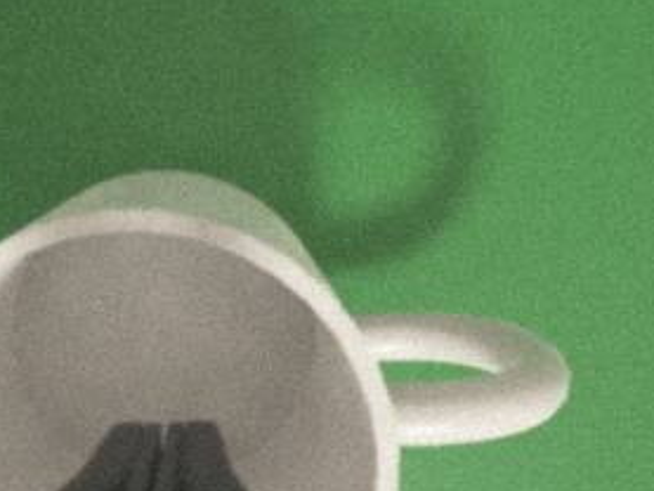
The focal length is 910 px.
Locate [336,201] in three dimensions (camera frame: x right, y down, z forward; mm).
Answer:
(2, -10, 210)

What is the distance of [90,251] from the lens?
0.201 meters

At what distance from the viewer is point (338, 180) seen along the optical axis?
0.688ft

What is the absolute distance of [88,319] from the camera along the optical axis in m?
0.203

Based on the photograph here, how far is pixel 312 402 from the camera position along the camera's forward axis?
0.199m

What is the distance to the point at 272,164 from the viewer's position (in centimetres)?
20.7

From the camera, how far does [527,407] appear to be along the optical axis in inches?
5.78

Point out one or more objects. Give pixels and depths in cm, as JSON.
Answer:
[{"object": "mug", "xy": [173, 359], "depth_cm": 20.7}]

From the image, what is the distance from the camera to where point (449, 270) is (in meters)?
0.216

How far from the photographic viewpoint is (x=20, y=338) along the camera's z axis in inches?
7.94
